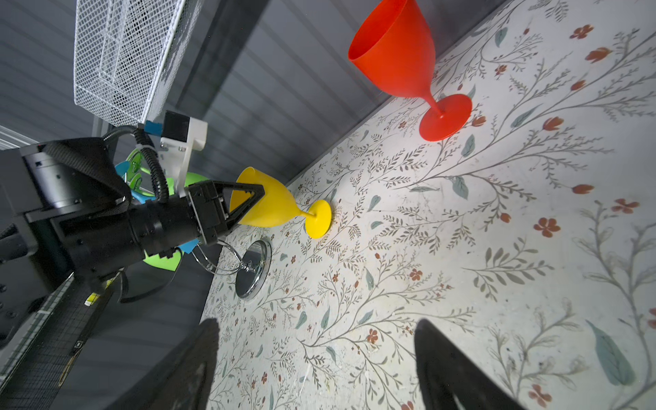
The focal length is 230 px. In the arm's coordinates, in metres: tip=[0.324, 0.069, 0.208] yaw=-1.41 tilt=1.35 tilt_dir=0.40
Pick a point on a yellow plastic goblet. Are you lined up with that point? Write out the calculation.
Yellow plastic goblet: pixel (272, 212)
Spot straight below the gripper: (487, 384)
Offset right in the image ≈ -0.172 m
Offset up in the image ≈ 0.215 m
Image right, in the arm's axes = (cos(yaw), sin(yaw)) = (cos(-1.41), sin(-1.41)) = (0.160, -0.987)
Image up, in the arm's axes = (-sin(yaw), cos(yaw)) = (0.987, 0.160)
Move = offset right · image right + offset up · image up = -0.172 · (0.160, -0.987) + 0.215 · (0.987, 0.160) = (0.185, 0.204) m
Goal = tip + move = (0.324, 0.069) + (0.185, 0.204) = (0.509, 0.273) m
Length of the move = √(0.185² + 0.204²) = 0.275 m
Lined up (within 0.02 m)? 0.275 ≥ 0.02, so no
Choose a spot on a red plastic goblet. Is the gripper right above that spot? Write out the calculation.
Red plastic goblet: pixel (393, 47)
Spot straight below the gripper: (487, 384)
Offset right in the image ≈ 0.084 m (as if seen from straight overhead; perspective puts the point's pixel left of the landing spot)
Offset up in the image ≈ 0.245 m
Image right, in the arm's axes = (cos(yaw), sin(yaw)) = (cos(-1.41), sin(-1.41)) = (0.160, -0.987)
Image up, in the arm's axes = (-sin(yaw), cos(yaw)) = (0.987, 0.160)
Move = offset right · image right + offset up · image up = 0.084 · (0.160, -0.987) + 0.245 · (0.987, 0.160) = (0.255, -0.044) m
Goal = tip + move = (0.324, 0.069) + (0.255, -0.044) = (0.579, 0.025) m
Length of the move = √(0.255² + (-0.044)²) = 0.259 m
Lined up (within 0.02 m)? 0.259 ≥ 0.02, so no
